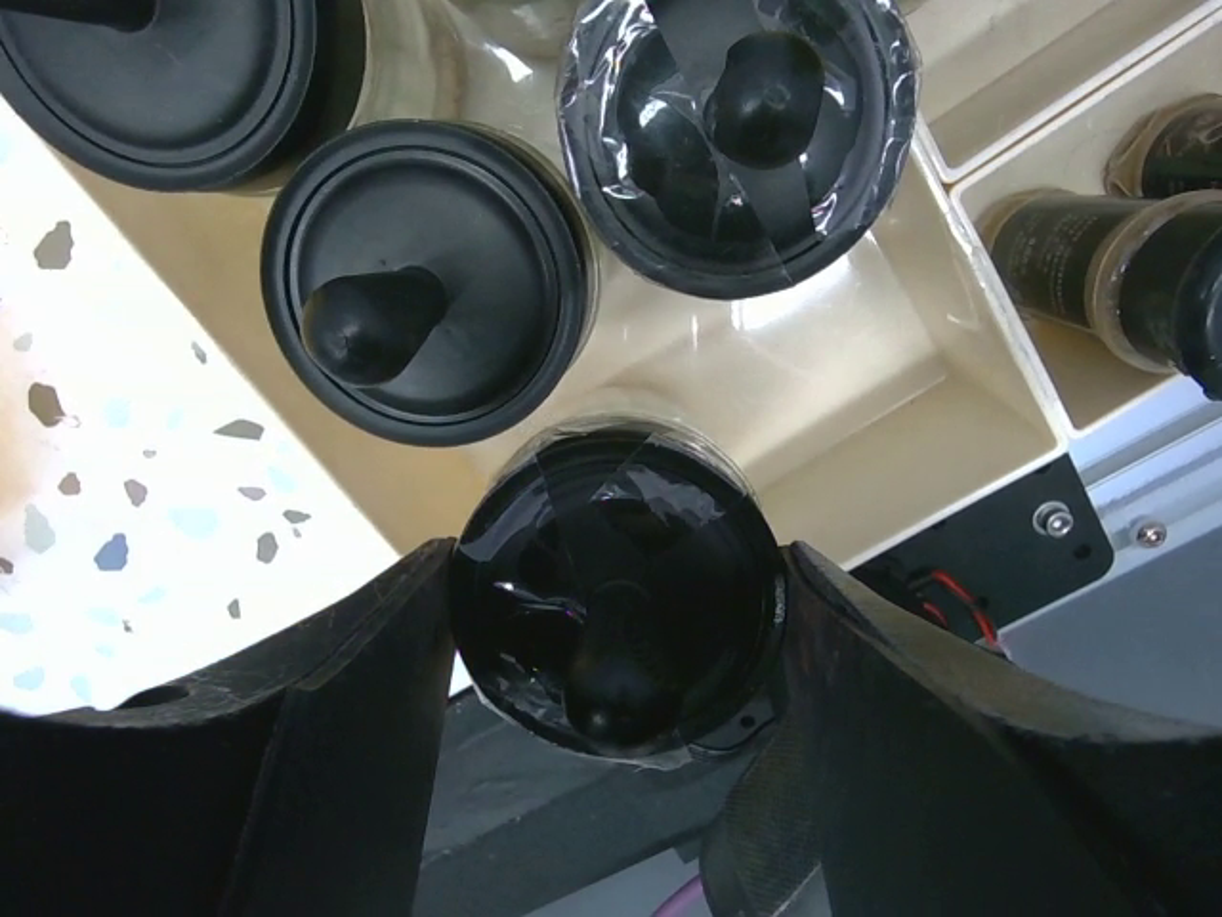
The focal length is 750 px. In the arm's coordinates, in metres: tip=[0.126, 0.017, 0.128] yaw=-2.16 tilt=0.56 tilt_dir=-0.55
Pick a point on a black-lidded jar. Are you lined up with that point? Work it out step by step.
Black-lidded jar: at (583, 581)
Where the gripper would land: (632, 415)
Error right in the picture ≈ -0.005 m
Error up in the picture ≈ 0.007 m (as if seen from straight overhead; perspective puts the point's pixel below the landing spot)
Picture right, in the arm's axes = (cos(yaw), sin(yaw)) = (cos(-2.16), sin(-2.16)) = (-0.556, -0.831)
Picture up, in the arm's axes = (-sin(yaw), cos(yaw)) = (0.831, -0.556)
Move = error right × picture right + error up × picture up = -0.005 × (-0.556, -0.831) + 0.007 × (0.831, -0.556) = (0.009, 0.000) m
Target = tip + move = (0.126, 0.017) + (0.009, 0.000) = (0.135, 0.017) m
Length of the move = √(0.009² + 0.000²) = 0.009 m
Lined up (within 0.02 m)? 0.009 < 0.02, so yes
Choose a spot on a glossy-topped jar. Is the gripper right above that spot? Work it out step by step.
Glossy-topped jar: at (163, 94)
Where the gripper would land: (632, 415)
Error right in the picture ≈ -0.077 m
Error up in the picture ≈ 0.085 m
Picture right, in the arm's axes = (cos(yaw), sin(yaw)) = (cos(-2.16), sin(-2.16)) = (-0.556, -0.831)
Picture up, in the arm's axes = (-sin(yaw), cos(yaw)) = (0.831, -0.556)
Move = error right × picture right + error up × picture up = -0.077 × (-0.556, -0.831) + 0.085 × (0.831, -0.556) = (0.113, 0.017) m
Target = tip + move = (0.126, 0.017) + (0.113, 0.017) = (0.239, 0.034) m
Length of the move = √(0.113² + 0.017²) = 0.114 m
Lined up (within 0.02 m)? 0.114 ≥ 0.02, so no
